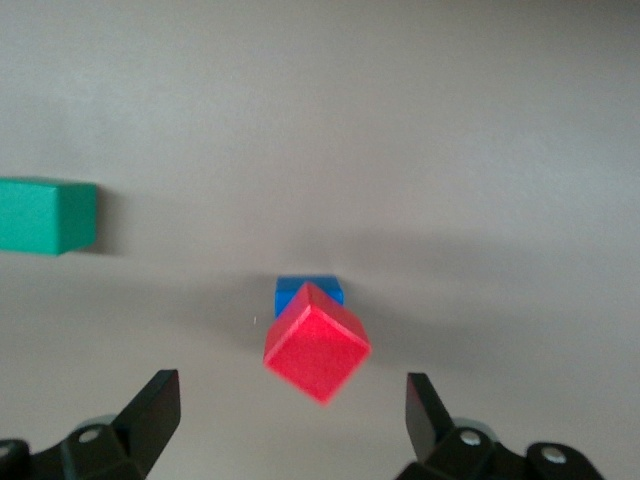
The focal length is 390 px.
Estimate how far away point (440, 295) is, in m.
0.336
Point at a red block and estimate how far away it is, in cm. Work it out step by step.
Location: (316, 345)
Opposite edges: (279, 317), (352, 372)
Apparent span = √((352 - 279)² + (372 - 317)²) = 91 px
Actual span ≈ 6.0 cm
Depth = focal length · actual span / apparent span = 390 · 6.0 / 91 = 25.7 cm
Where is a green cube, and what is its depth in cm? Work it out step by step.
Location: (47, 215)
Opposite edges: (48, 179), (48, 254)
Apparent span = 254 - 179 = 75 px
Actual span ≈ 5.1 cm
Depth = focal length · actual span / apparent span = 390 · 5.1 / 75 = 26.5 cm
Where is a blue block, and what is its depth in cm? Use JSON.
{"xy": [287, 285], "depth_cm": 29.7}
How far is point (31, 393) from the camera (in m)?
0.329
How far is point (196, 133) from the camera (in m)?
0.302
